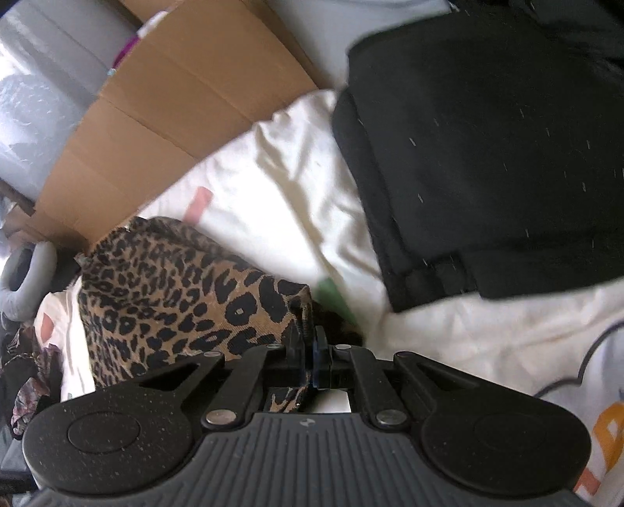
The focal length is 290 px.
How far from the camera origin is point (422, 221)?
150mm

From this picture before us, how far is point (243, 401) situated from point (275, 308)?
0.345 ft

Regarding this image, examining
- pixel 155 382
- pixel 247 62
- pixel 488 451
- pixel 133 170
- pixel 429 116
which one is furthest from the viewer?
pixel 133 170

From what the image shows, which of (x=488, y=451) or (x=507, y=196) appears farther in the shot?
(x=507, y=196)

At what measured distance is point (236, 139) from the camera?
0.35 m

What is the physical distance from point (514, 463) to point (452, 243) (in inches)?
4.59

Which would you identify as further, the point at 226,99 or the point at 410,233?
the point at 226,99

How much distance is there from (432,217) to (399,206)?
0.03m

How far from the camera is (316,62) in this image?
290mm

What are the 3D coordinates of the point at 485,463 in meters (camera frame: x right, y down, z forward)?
(0.033, 0.037, 0.036)

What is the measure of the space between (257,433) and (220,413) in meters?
0.01

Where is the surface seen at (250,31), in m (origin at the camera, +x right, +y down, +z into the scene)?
(-0.061, -0.246, 0.228)

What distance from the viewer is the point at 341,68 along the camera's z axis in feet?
0.97

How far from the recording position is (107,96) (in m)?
0.27

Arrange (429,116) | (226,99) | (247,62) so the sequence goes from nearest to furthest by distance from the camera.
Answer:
(429,116), (247,62), (226,99)

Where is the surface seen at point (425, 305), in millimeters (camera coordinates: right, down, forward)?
(65, 22, 150)

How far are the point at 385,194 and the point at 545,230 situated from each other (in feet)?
0.33

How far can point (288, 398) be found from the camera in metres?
0.14

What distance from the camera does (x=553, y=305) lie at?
0.11 meters

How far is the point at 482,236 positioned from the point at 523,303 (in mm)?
42

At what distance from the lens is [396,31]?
0.723 ft

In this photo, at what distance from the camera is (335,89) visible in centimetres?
31.8
